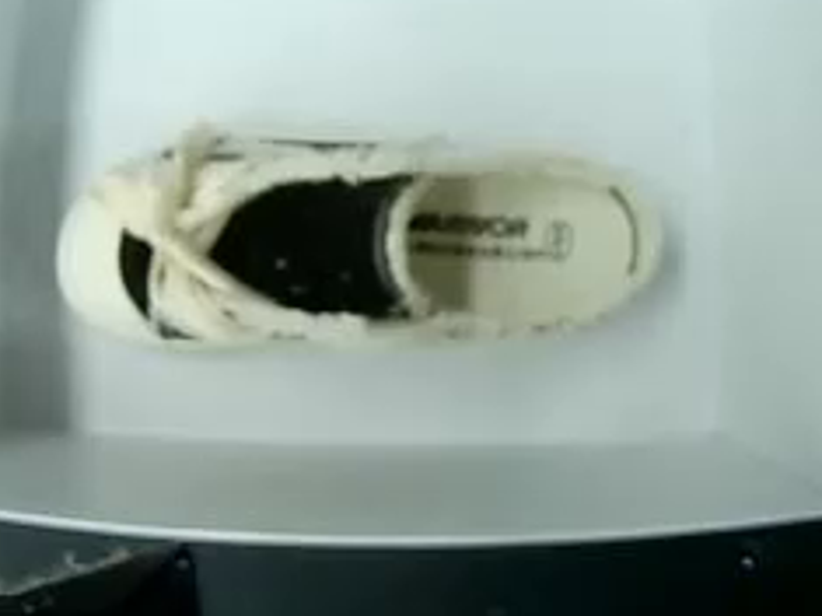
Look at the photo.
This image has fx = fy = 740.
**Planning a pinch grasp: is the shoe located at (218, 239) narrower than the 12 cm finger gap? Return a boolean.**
true

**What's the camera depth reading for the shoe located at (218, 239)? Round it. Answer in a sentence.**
The camera is separated from the shoe located at (218, 239) by 28 cm.

